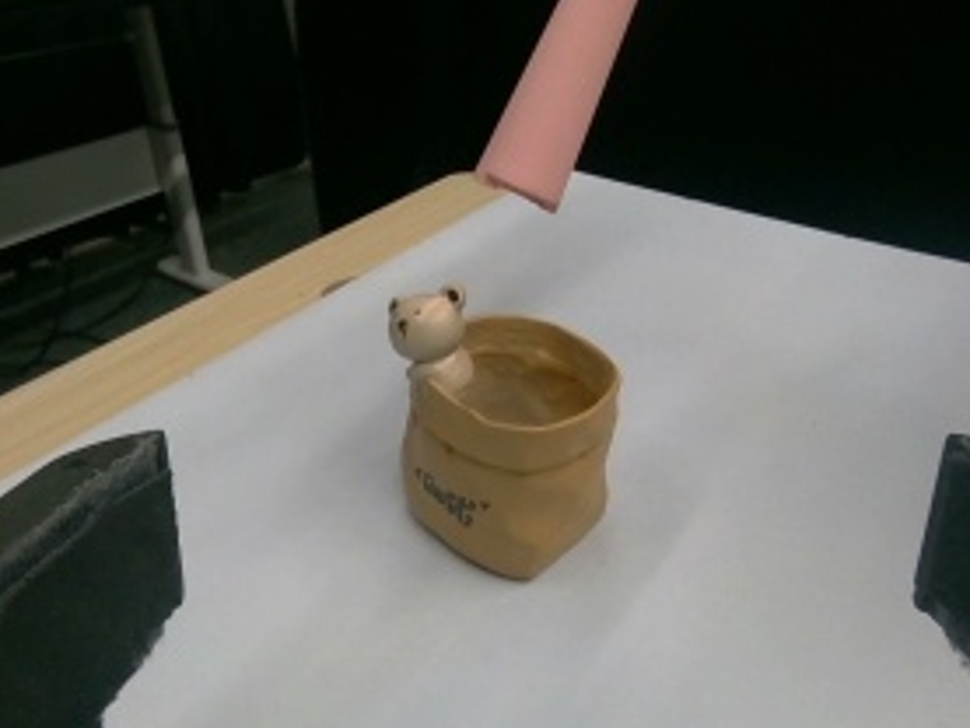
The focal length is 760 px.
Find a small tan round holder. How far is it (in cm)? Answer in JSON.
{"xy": [509, 435], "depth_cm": 25.4}
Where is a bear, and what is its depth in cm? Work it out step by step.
Pixel: (425, 316)
Edge pixels: (394, 343), (460, 336)
Span in the image = √((460 − 394)² + (343 − 336)²) = 66 px
Actual span ≈ 2.3 cm
Depth = focal length × actual span / span in the image = 760 × 2.3 / 66 = 26.5 cm
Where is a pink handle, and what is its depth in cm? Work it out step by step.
Pixel: (527, 159)
Edge pixels: (526, 73), (597, 102)
Span in the image = √((597 − 526)² + (102 − 73)²) = 77 px
Actual span ≈ 2.5 cm
Depth = focal length × actual span / span in the image = 760 × 2.5 / 77 = 24.7 cm
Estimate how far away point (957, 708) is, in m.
0.259
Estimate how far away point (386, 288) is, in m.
0.492
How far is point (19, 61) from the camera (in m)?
1.463
